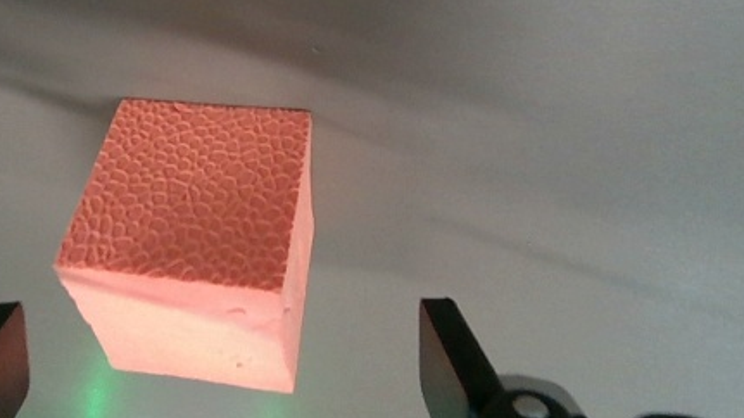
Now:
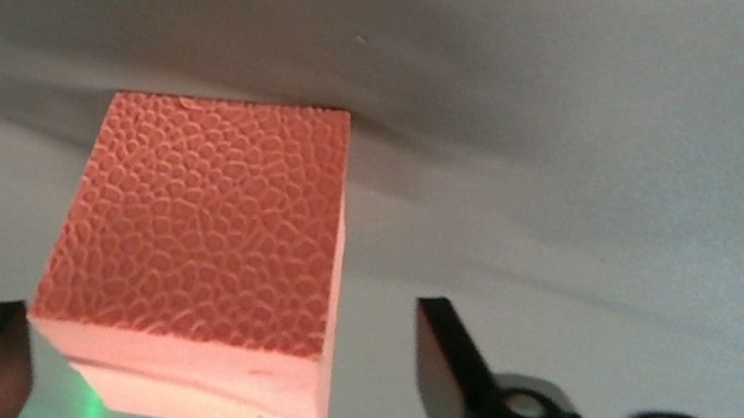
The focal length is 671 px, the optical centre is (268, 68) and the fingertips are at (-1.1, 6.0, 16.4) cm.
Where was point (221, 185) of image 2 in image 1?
[207, 168]
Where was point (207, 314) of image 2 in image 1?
[194, 262]
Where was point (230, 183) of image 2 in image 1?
[214, 167]
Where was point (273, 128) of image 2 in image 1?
[249, 125]
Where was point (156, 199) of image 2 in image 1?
[154, 179]
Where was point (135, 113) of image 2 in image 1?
[138, 114]
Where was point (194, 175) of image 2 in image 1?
[185, 161]
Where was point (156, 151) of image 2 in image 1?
[154, 143]
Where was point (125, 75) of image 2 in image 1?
[128, 82]
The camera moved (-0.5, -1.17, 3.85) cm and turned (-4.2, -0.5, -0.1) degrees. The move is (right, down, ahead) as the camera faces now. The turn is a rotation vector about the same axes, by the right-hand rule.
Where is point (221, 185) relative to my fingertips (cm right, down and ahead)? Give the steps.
In image 1: (207, 168)
Lens distortion: small
Corrected for the turn = (207, 168) rotated by (4.2, 0.5, 0.1) degrees = (213, 118)
Disparity in y = 118 - 185 = -67 px
Pixels from centre = 118 - 68 = 50 px
Depth = (focal length * move down - pixels from centre * move ahead) / disparity = (671 * (-1.17) - 50 * 3.85) / (-67) = (-785.07 - 192.5) / (-67) = -977.57 / (-67) = 14.6 cm
Right of the camera = (x - centre x) * depth / focal length = (221 - 268) * 14.6 / 671 = -1.0 cm
Down from the camera = (y - centre y) * depth / focal length = (185 - 68) * 14.6 / 671 = 2.5 cm
Offset = (right, down, depth) - fingertips = (-1.0, 2.5, 14.6) - (-1.1, 6.0, 16.4) = (0.1, -3.5, -1.8) cm
Is that point where the fingertips would close? no
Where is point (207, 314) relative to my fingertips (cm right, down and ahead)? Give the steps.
In image 1: (194, 262)
Lens distortion: small
Corrected for the turn = (194, 262) rotated by (4.2, 0.5, 0.1) degrees = (201, 209)
Disparity in y = 209 - 314 = -105 px
Pixels from centre = 209 - 68 = 141 px
Depth = (focal length * move down - pixels from centre * move ahead) / disparity = (671 * (-1.17) - 141 * 3.85) / (-105) = (-785.07 - 542.85) / (-105) = -1327.92 / (-105) = 12.6 cm
Right of the camera = (x - centre x) * depth / focal length = (207 - 268) * 12.6 / 671 = -1.1 cm
Down from the camera = (y - centre y) * depth / focal length = (314 - 68) * 12.6 / 671 = 4.6 cm
Offset = (right, down, depth) - fingertips = (-1.1, 4.6, 12.6) - (-1.1, 6.0, 16.4) = (0.0, -1.4, -3.8) cm
Is that point where the fingertips would close? maybe
